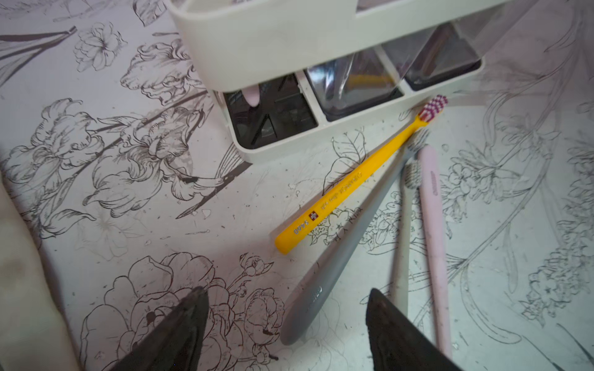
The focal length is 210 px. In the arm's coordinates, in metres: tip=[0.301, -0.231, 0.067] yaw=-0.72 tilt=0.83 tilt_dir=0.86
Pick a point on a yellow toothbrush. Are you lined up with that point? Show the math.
Yellow toothbrush: pixel (295, 232)
Spot straight below the gripper: (288, 287)
Gap right in the image ~ 0.006 m
Gap up in the image ~ 0.034 m
Image right, in the arm's axes = (cos(yaw), sin(yaw)) = (cos(-0.72), sin(-0.72)) = (0.752, -0.659)
Image up, in the arm's axes = (-sin(yaw), cos(yaw)) = (0.659, 0.752)
Move = gap right * image right + gap up * image up = 0.006 * (0.752, -0.659) + 0.034 * (0.659, 0.752) = (0.027, 0.022) m
Target = tip + move = (0.301, -0.231) + (0.027, 0.022) = (0.328, -0.209) m
Distance to move = sqrt(0.027**2 + 0.022**2) = 0.035 m
Lined up (within 0.02 m)? 0.035 >= 0.02, so no
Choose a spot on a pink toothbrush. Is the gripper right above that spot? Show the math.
Pink toothbrush: pixel (432, 207)
Spot straight below the gripper: (288, 287)
Gap right in the image ~ 0.108 m
Gap up in the image ~ 0.050 m
Image right, in the arm's axes = (cos(yaw), sin(yaw)) = (cos(-0.72), sin(-0.72)) = (0.752, -0.659)
Image up, in the arm's axes = (-sin(yaw), cos(yaw)) = (0.659, 0.752)
Move = gap right * image right + gap up * image up = 0.108 * (0.752, -0.659) + 0.050 * (0.659, 0.752) = (0.114, -0.034) m
Target = tip + move = (0.301, -0.231) + (0.114, -0.034) = (0.415, -0.265) m
Distance to move = sqrt(0.114**2 + (-0.034)**2) = 0.119 m
Lined up (within 0.02 m)? 0.119 >= 0.02, so no
